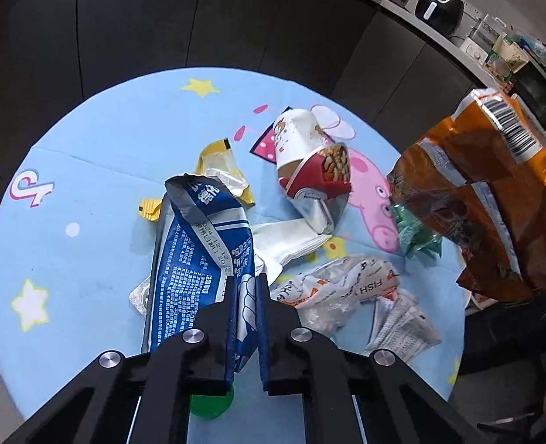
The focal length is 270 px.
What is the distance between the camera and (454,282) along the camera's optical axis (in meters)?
0.303

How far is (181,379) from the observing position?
0.059 metres

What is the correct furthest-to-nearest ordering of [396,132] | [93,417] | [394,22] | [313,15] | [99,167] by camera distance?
[396,132] → [394,22] → [313,15] → [99,167] → [93,417]

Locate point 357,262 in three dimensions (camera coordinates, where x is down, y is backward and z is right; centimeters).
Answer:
(3.2, -20.6, 6.8)

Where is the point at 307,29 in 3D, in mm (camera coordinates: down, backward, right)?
(-806, -911, 165)

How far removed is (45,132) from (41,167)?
56.7cm

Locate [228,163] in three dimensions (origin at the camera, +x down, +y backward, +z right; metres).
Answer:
(-0.057, -0.257, -0.043)

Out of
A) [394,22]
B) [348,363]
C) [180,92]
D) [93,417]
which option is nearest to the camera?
[93,417]

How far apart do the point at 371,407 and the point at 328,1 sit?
4.117 ft

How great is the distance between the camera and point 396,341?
0.191 m

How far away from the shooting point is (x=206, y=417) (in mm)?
147

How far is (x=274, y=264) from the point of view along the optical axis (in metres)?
0.207

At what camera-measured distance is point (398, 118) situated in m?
1.295

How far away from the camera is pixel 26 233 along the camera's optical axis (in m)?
0.157

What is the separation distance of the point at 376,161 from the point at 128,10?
2.196ft

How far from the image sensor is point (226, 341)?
3.12 inches

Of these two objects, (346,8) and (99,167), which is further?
(346,8)

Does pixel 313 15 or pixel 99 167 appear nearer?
pixel 99 167

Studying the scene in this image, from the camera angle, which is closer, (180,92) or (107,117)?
(107,117)

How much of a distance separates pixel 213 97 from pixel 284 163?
0.168 meters

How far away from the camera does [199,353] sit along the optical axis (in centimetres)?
7.2

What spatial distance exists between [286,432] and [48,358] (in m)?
0.186

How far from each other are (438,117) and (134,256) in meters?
1.455
